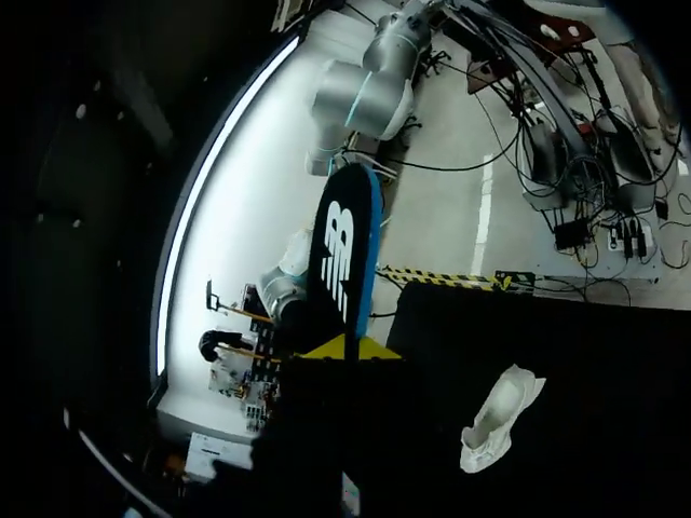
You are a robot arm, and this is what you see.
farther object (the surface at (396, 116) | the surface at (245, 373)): the surface at (245, 373)
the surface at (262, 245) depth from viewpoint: 2.93 metres
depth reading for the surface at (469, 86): 0.79 metres
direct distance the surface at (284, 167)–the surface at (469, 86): 2.75 metres
